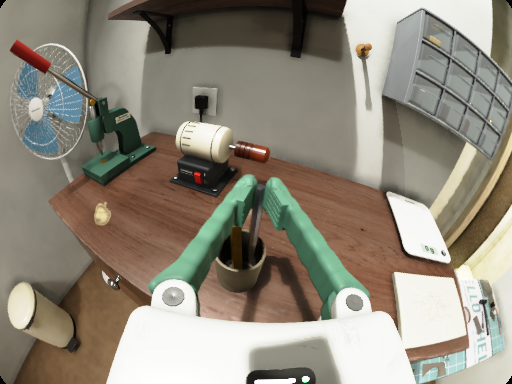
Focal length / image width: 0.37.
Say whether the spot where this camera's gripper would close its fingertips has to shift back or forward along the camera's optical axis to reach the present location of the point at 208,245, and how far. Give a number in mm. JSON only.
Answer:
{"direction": "back", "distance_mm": 81}

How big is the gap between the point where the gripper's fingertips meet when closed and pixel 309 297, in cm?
16.9

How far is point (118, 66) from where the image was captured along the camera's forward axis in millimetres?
489

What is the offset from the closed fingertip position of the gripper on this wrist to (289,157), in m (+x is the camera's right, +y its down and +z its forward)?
(0.090, -0.096, 0.343)

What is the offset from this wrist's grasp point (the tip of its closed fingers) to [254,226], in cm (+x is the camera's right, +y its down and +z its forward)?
(-0.5, 3.5, 1.0)

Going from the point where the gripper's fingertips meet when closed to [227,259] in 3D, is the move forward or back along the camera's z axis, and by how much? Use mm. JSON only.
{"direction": "forward", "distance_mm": 80}

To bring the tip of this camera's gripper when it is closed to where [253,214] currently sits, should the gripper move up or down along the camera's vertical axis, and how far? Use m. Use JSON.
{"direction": "down", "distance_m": 0.022}

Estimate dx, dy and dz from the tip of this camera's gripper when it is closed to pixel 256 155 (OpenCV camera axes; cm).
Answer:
(-0.3, -6.6, 16.2)

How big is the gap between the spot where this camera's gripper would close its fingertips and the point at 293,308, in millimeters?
164

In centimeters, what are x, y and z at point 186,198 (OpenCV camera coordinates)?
(-13.7, 1.3, 35.7)

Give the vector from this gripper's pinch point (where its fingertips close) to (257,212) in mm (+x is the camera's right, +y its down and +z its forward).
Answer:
(-2, 20, 2)

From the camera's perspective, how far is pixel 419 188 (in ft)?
1.384

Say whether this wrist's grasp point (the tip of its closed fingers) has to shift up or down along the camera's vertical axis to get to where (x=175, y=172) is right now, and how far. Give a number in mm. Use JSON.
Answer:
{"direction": "up", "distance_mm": 46}

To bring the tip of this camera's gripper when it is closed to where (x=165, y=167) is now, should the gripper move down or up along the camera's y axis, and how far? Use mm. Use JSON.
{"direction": "up", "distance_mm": 61}

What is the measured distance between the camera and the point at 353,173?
1.577 ft

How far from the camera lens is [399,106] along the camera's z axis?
33.6cm

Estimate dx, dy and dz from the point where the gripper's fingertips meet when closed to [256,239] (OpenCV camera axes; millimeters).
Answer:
(-3, 51, 20)

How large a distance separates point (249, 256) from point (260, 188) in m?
0.090
